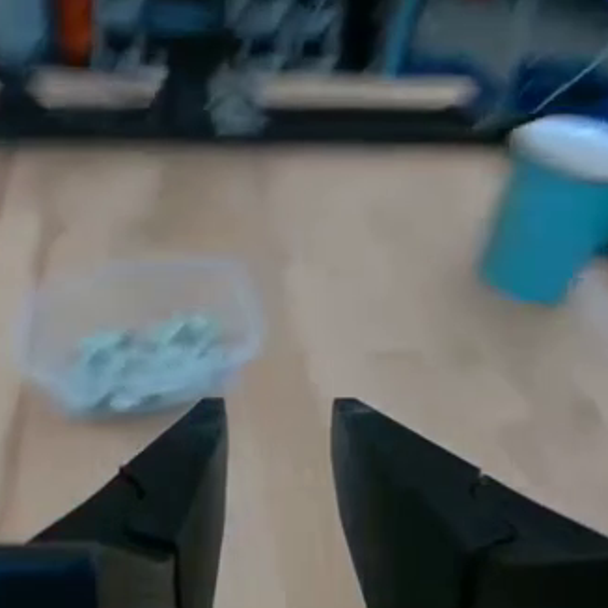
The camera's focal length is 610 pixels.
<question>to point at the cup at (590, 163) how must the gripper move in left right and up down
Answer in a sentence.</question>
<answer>The offset is 23.8 cm right and 1.2 cm up.</answer>
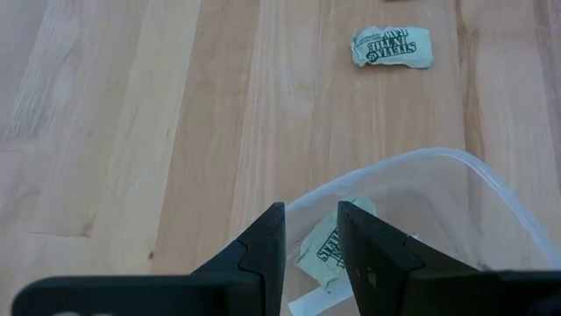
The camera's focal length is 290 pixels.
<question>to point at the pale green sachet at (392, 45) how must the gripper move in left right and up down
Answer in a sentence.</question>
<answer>The offset is 6.2 cm right and 6.4 cm up.</answer>
